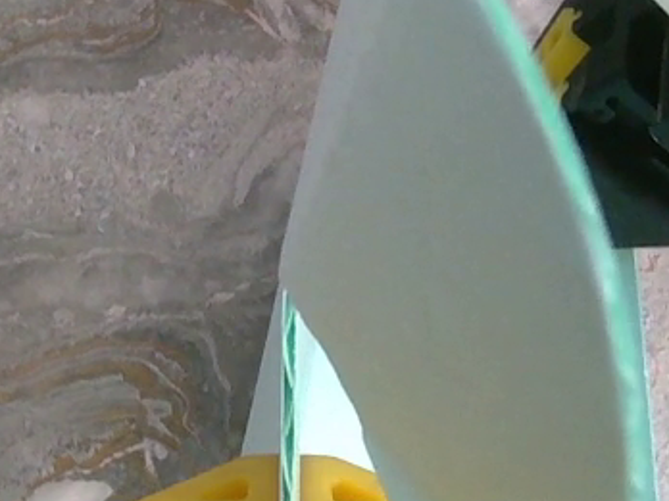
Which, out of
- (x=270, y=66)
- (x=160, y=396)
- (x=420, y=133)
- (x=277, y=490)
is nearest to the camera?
(x=420, y=133)

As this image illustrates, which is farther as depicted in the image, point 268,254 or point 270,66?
point 270,66

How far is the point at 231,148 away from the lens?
0.26 metres

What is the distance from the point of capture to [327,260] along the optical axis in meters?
0.07

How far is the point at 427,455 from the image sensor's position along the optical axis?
6.0 centimetres

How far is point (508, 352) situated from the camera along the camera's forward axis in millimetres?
48

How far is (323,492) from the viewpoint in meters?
0.08

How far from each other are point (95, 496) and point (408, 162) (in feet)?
0.58

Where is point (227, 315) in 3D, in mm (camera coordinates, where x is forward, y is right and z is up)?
(235, -34, -20)

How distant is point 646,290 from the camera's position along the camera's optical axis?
30.5 cm

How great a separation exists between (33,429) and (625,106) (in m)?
0.18

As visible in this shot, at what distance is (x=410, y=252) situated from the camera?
0.05m

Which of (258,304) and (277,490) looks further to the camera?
(258,304)

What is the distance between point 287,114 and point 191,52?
0.04 meters

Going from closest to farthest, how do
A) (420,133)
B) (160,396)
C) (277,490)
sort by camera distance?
(420,133)
(277,490)
(160,396)

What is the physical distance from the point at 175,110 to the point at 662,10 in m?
0.15

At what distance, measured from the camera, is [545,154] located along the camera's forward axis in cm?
4.2

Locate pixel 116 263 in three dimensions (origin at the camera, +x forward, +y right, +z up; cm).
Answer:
(22.9, -6.7, -0.4)

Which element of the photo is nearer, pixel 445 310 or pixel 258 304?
pixel 445 310

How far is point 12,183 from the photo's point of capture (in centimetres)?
22.8

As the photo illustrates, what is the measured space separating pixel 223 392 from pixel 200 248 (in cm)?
4.8

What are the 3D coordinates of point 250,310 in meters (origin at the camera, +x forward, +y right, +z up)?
(0.239, -0.027, -0.019)

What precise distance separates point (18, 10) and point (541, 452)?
10.30 inches
